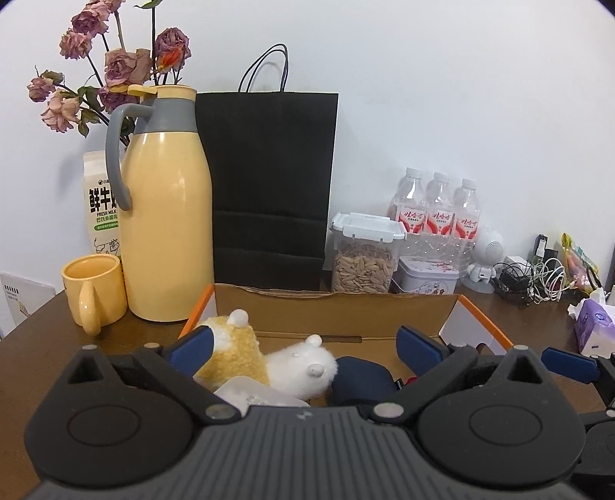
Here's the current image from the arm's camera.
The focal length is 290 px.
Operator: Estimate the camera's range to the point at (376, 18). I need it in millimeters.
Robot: 423
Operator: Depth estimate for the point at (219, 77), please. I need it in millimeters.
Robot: 474
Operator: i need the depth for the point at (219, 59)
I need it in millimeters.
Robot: 461
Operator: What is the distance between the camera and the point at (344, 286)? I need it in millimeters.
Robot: 475
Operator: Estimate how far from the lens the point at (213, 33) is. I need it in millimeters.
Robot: 438
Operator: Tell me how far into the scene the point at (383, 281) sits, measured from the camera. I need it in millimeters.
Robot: 459
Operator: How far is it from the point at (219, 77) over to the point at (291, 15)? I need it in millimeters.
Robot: 196
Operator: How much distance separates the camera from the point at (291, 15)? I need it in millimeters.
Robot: 427
